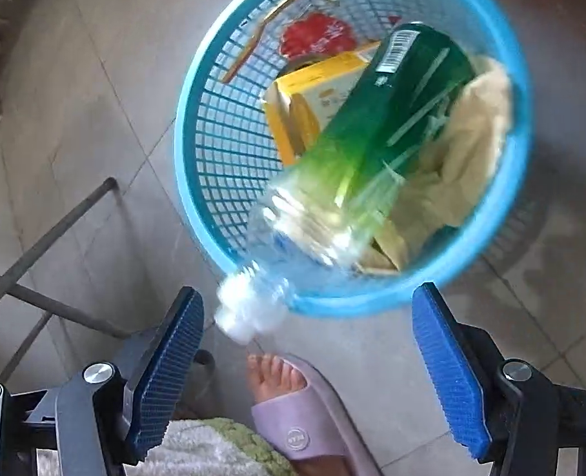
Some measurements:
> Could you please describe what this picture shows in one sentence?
The picture shows two gripper fingers near a plastic bottle that is lying in a blue basket with other discarded-looking items, above a tiled floor where a person's slippered foot is visible.
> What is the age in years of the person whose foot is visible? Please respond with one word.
Unknown
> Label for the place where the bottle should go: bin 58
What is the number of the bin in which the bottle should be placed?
The bottle should be placed in bin 58.
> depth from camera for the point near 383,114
About 0.155 m.
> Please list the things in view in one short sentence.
A blue basket, a green and clear plastic bottle, a yellow box, crumpled brown material, a slippered foot, gripper fingers, metal bars, a fluffy textile and a tiled floor are in view.
